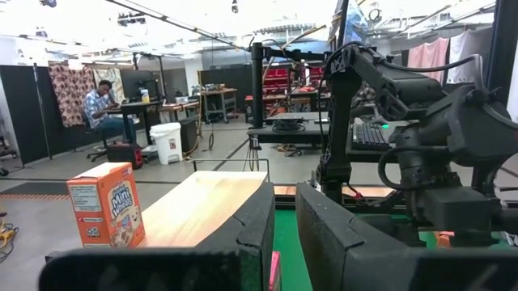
How far forward, along the gripper's axis, is the orange box seen at <103, 188> from the tips of the jaws? Measure in centimeters. Answer in a sentence. It's 18.8 centimeters.
Is the orange box seen at <103, 188> left or right of the robot hand? Tell me briefly. My answer: left.
